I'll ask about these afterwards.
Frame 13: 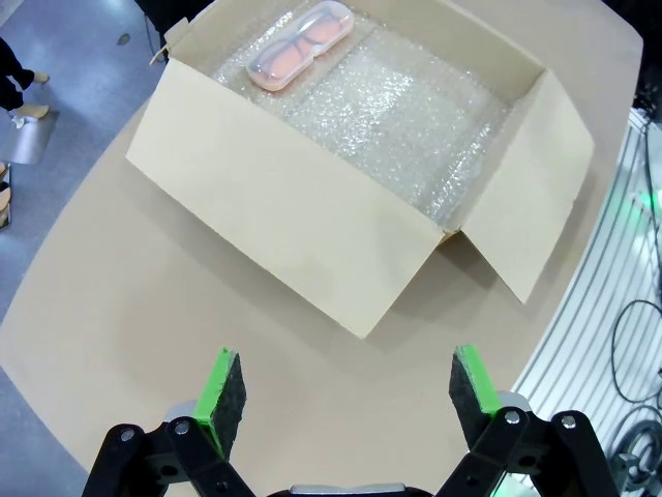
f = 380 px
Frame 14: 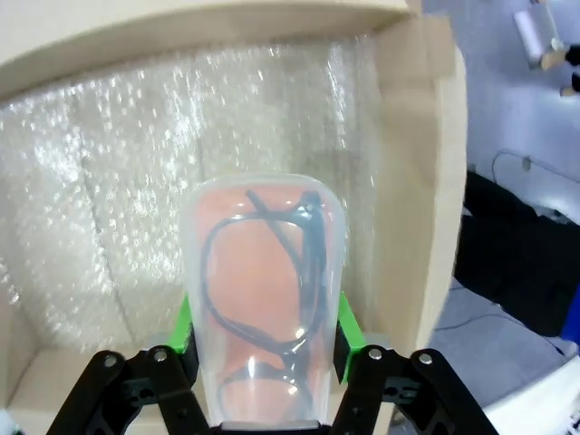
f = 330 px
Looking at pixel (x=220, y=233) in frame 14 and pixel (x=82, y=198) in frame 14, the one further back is pixel (x=82, y=198) in frame 14.
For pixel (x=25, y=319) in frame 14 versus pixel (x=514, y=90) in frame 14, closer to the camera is pixel (x=25, y=319) in frame 14.
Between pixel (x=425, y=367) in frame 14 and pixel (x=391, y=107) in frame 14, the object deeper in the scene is pixel (x=391, y=107) in frame 14.
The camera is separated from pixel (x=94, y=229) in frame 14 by 23.4 cm.
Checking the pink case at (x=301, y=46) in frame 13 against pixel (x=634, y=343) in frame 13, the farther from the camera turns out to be pixel (x=634, y=343) in frame 13.
